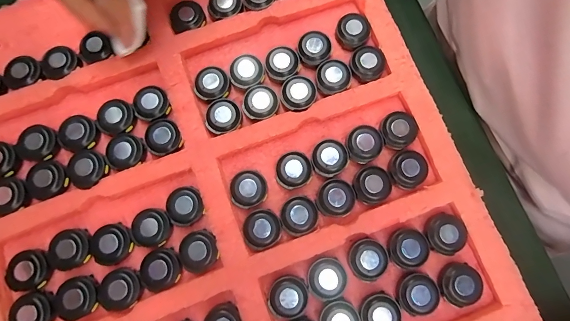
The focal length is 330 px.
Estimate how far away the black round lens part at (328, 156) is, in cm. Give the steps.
Opposite edges: (330, 139), (330, 177)
True size: about 3.1 cm
Apparent size = 177 - 139 = 38 px
Depth = focal length * true size / apparent size = 330 * 3.1 / 38 = 26.9 cm
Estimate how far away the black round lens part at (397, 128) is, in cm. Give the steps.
Opposite edges: (399, 111), (399, 150)
True size: about 3.2 cm
Apparent size = 150 - 111 = 39 px
Depth = focal length * true size / apparent size = 330 * 3.2 / 39 = 27.1 cm
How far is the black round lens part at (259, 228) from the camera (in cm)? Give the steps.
Opposite edges: (261, 209), (261, 250)
True size: about 3.2 cm
Apparent size = 250 - 209 = 41 px
Depth = focal length * true size / apparent size = 330 * 3.2 / 41 = 25.8 cm
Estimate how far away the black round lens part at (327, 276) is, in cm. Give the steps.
Opposite edges: (327, 257), (327, 300)
True size: about 3.2 cm
Apparent size = 300 - 257 = 43 px
Depth = focal length * true size / apparent size = 330 * 3.2 / 43 = 24.6 cm
